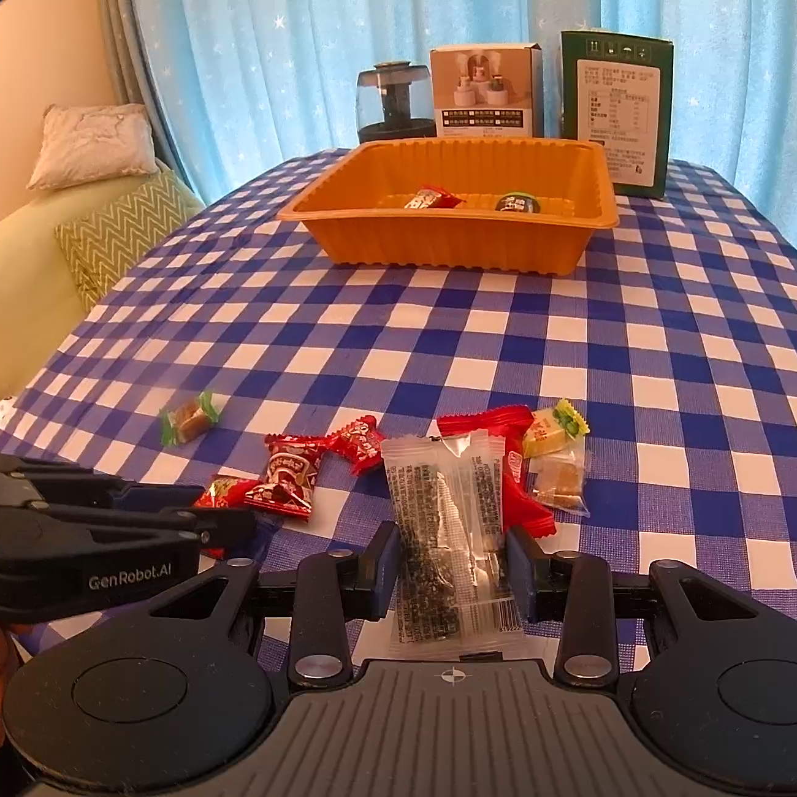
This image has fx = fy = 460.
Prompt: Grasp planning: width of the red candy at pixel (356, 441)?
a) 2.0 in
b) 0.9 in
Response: b

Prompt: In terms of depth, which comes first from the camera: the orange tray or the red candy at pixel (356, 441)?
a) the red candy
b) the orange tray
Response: a

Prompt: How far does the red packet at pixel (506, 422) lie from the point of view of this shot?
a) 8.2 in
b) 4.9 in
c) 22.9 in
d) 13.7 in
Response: a

